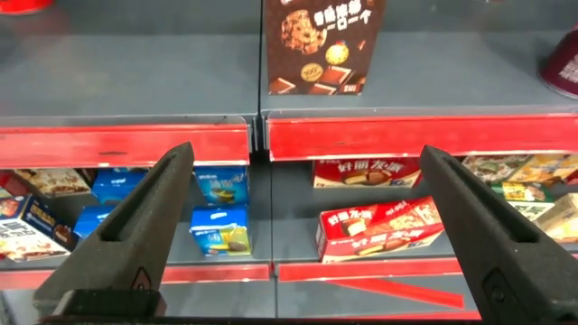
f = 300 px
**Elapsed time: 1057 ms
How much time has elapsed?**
The elapsed time is 1057 ms.

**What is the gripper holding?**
The gripper isn't holding anything.

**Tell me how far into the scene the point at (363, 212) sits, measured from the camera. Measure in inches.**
I'd say 21.5 inches.

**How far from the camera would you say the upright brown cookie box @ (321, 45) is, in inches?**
Somewhere near 9.5 inches.

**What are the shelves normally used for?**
They are used for storing and displaying goods.

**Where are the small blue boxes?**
On the lower shelf, left of centre

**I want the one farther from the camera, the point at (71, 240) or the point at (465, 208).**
The farther one is the point at (71, 240).

